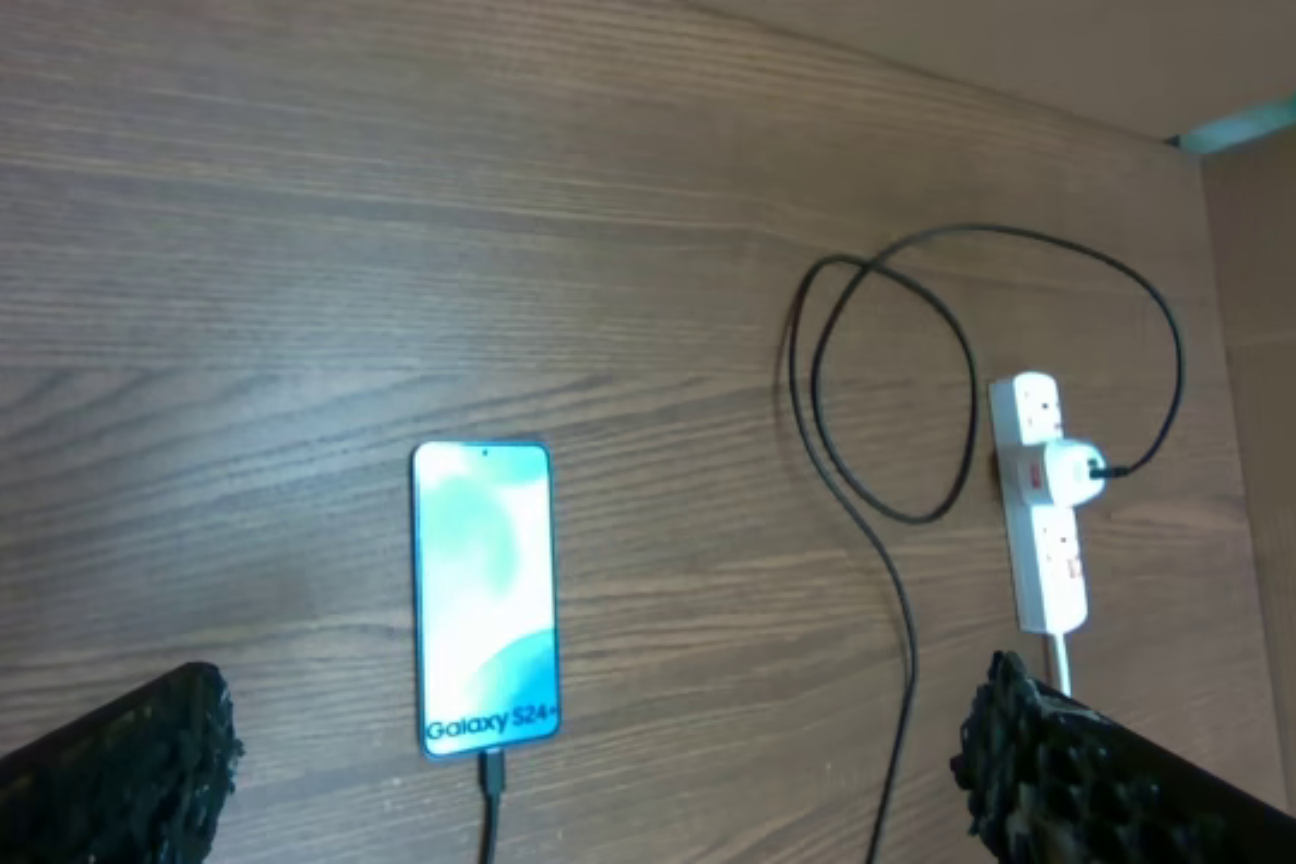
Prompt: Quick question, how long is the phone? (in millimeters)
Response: Judging from the image, the phone is about 157 mm long.

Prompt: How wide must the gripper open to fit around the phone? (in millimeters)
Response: The phone is roughly 74 mm across.

